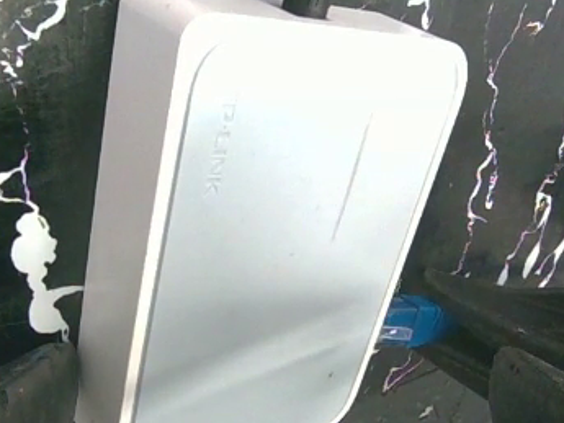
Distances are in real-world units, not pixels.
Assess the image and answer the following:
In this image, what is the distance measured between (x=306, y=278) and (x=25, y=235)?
0.182 ft

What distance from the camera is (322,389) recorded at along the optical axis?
0.170 meters

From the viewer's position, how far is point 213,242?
12.7cm

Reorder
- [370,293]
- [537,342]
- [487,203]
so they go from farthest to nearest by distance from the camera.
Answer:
[487,203] → [537,342] → [370,293]

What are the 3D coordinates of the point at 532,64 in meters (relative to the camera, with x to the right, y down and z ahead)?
(0.069, -0.040, 0.199)

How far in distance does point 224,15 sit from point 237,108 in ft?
0.049

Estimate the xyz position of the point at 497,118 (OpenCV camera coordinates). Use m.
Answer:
(0.061, -0.026, 0.201)

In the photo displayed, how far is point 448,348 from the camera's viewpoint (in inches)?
7.95

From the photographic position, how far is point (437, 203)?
203mm

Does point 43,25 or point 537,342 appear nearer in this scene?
point 43,25

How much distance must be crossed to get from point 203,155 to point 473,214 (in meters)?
0.123

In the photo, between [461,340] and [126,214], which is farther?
[461,340]

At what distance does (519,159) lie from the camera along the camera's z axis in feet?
0.715

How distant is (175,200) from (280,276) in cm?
3.3

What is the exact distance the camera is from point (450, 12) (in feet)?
0.559

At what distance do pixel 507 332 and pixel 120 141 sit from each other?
0.119 metres

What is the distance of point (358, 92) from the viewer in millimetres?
130

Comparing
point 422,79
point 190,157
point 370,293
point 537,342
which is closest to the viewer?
point 190,157

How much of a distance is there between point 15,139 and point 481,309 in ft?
0.435

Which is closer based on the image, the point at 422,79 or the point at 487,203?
the point at 422,79

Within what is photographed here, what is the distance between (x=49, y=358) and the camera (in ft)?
0.442

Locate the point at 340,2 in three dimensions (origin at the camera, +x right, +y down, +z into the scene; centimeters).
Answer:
(1.2, -4.3, 14.9)

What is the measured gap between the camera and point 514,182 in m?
0.223
